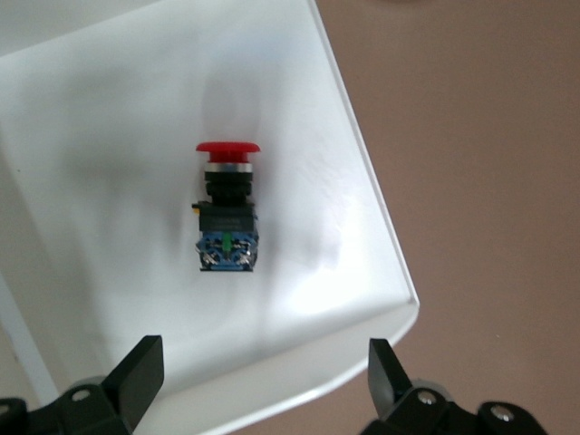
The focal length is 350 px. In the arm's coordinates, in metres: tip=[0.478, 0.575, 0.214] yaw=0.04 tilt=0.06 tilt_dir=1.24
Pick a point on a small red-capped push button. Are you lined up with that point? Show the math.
Small red-capped push button: at (227, 209)
Spot straight below the gripper: (273, 297)
Offset right in the image ≈ -0.025 m
Offset up in the image ≈ 0.063 m
Image right, in the arm's axes = (cos(yaw), sin(yaw)) = (cos(0.04), sin(0.04)) = (0.999, 0.040)
Image up, in the arm's axes = (-sin(yaw), cos(yaw)) = (-0.040, 0.999)
Move = offset right · image right + offset up · image up = -0.025 · (0.999, 0.040) + 0.063 · (-0.040, 0.999) = (-0.027, 0.062) m
Target = tip + move = (0.478, 0.575) + (-0.027, 0.062) = (0.451, 0.637) m
Distance to move = √((-0.027)² + 0.062²) = 0.068 m
Lined up (within 0.02 m)? 0.068 ≥ 0.02, so no
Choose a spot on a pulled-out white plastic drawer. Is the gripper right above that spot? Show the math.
Pulled-out white plastic drawer: at (376, 227)
Spot straight below the gripper: (273, 297)
Offset right in the image ≈ 0.072 m
Offset up in the image ≈ 0.048 m
Image right, in the arm's axes = (cos(yaw), sin(yaw)) = (cos(0.04), sin(0.04)) = (0.999, 0.040)
Image up, in the arm's axes = (-sin(yaw), cos(yaw)) = (-0.040, 0.999)
Move = offset right · image right + offset up · image up = 0.072 · (0.999, 0.040) + 0.048 · (-0.040, 0.999) = (0.070, 0.051) m
Target = tip + move = (0.478, 0.575) + (0.070, 0.051) = (0.548, 0.626) m
Distance to move = √(0.070² + 0.051²) = 0.087 m
Lined up (within 0.02 m)? 0.087 ≥ 0.02, so no
